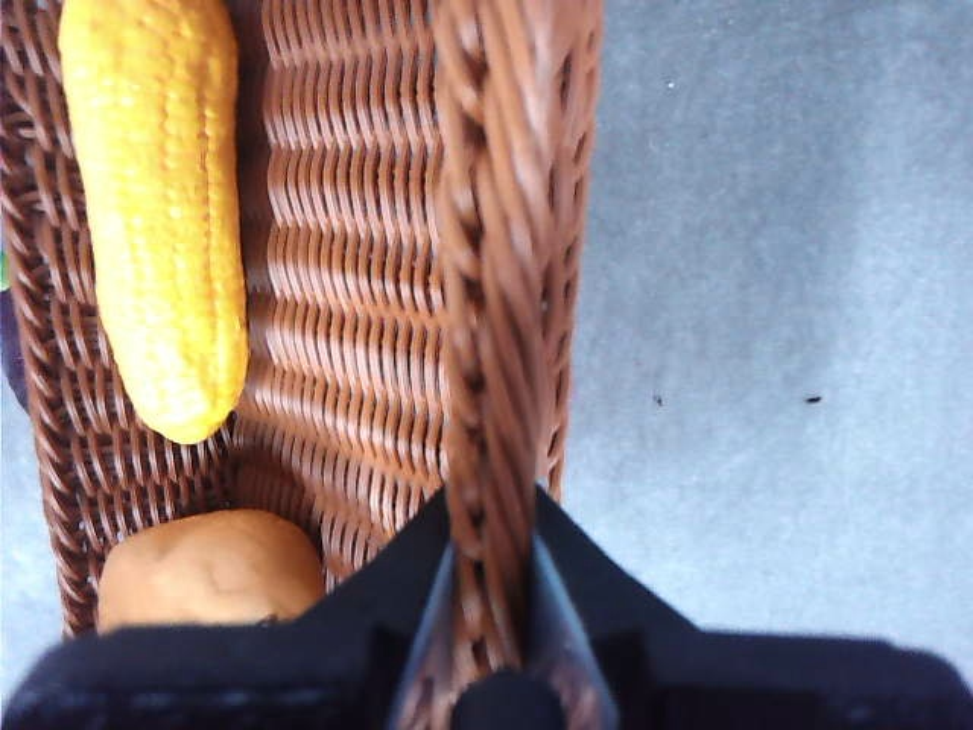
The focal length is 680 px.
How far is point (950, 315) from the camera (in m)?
0.219
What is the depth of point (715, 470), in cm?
25.5
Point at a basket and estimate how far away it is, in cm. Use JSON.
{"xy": [364, 272], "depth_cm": 18.0}
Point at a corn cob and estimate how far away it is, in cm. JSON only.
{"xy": [157, 196], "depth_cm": 18.3}
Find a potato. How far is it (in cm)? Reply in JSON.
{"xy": [212, 569], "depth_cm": 20.1}
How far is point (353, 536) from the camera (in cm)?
20.0
